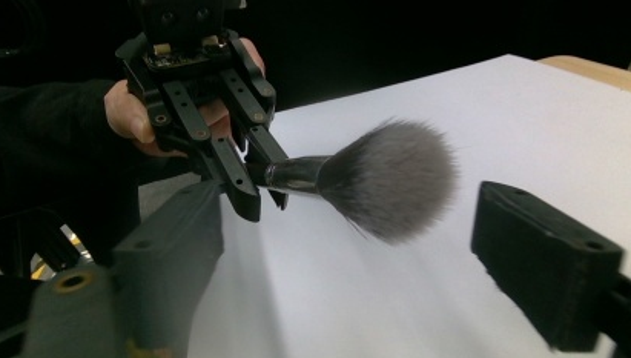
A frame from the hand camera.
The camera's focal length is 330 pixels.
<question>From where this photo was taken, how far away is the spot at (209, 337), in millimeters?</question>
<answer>230 millimeters</answer>
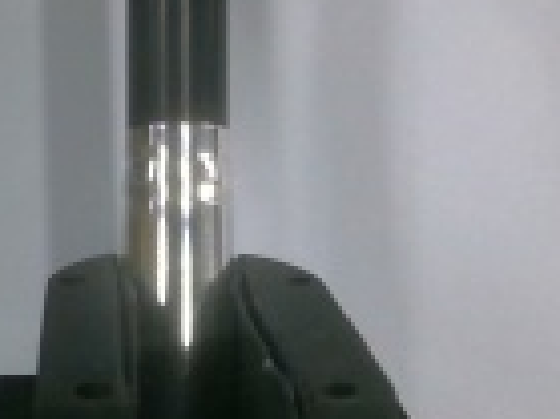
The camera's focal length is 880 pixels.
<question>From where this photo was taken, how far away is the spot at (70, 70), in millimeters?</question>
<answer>159 millimeters</answer>
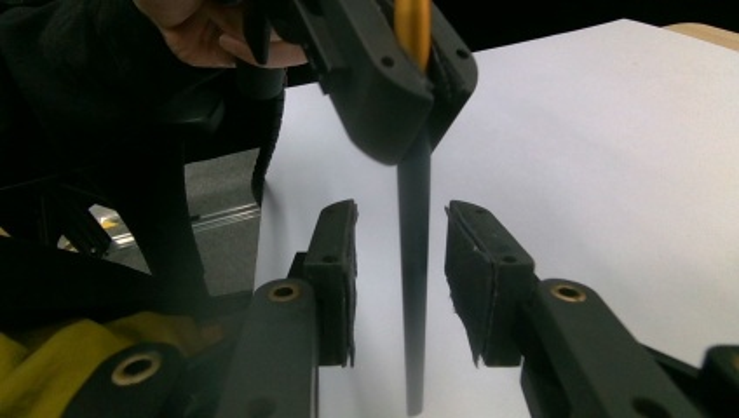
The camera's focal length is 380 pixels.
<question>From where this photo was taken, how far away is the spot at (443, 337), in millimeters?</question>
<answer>203 millimeters</answer>
